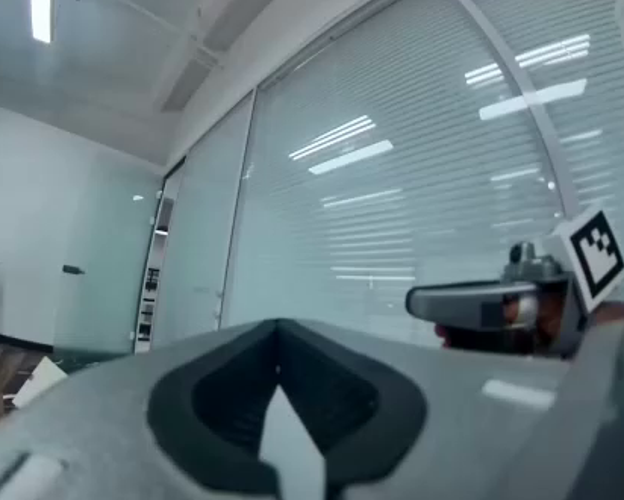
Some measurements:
* **true distance pixel (156, 209) to pixel (270, 100):** 2043 mm
* **estimated depth of pixel (156, 209):** 2242 mm
* **pixel (318, 73) distance to camera:** 832 mm
